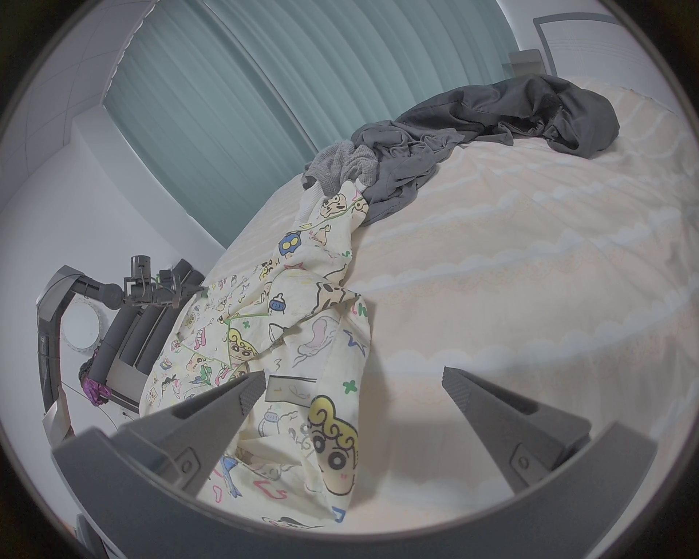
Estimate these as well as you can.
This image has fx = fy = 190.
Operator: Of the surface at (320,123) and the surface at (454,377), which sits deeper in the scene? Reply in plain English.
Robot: The surface at (320,123).
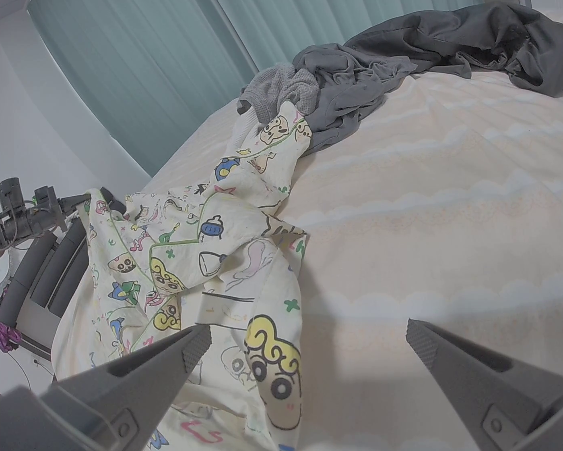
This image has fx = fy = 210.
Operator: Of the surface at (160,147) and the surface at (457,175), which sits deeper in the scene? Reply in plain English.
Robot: The surface at (160,147).
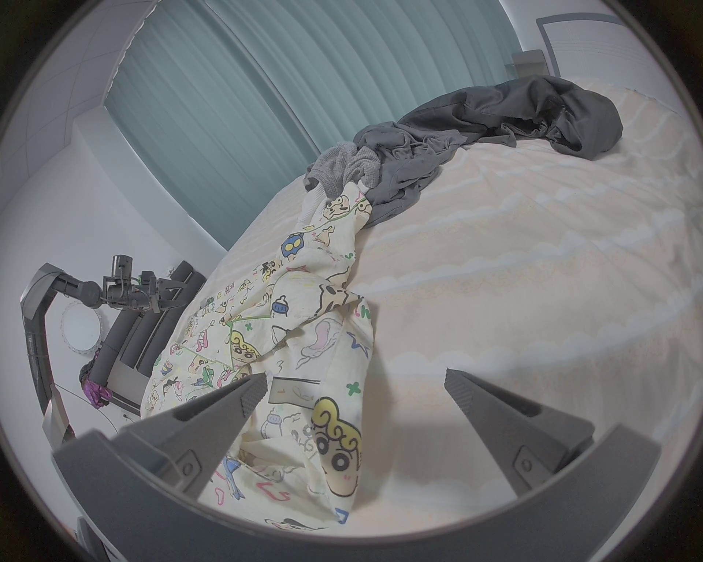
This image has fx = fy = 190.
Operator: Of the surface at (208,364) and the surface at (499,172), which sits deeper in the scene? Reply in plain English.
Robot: The surface at (208,364).
